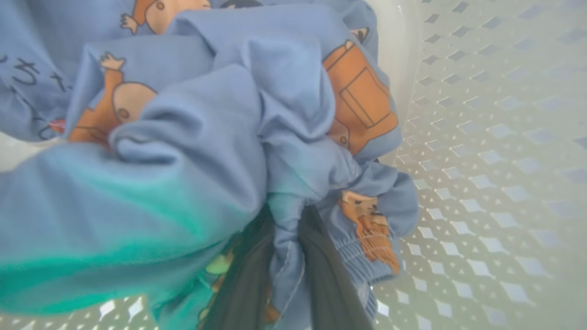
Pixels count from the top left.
Prompt: What distance separates pixel (462, 61) from the camera?
Response: 10.3 cm

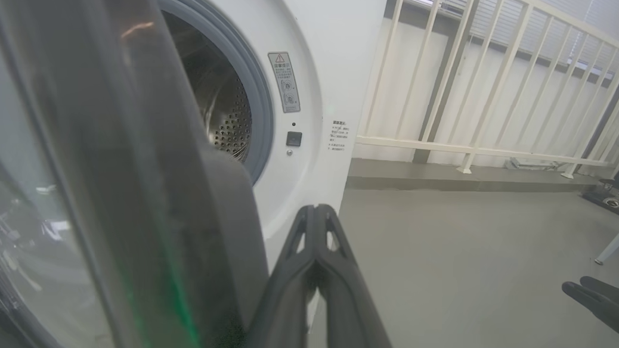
Prompt: What distance separates pixel (519, 39) from the camera?
Response: 131.0 cm

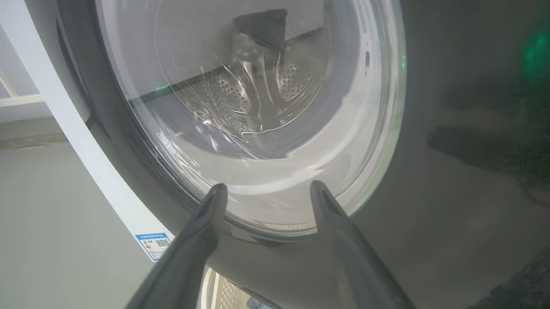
Prompt: What distance separates pixel (53, 98) from the camera?
Response: 27.5 cm

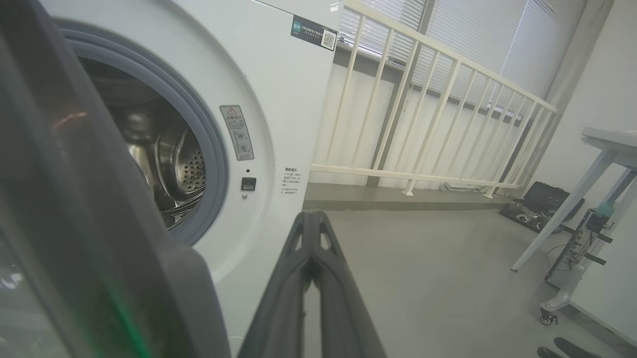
Prompt: What distance separates pixel (436, 155) from the camera?
Response: 169.1 cm

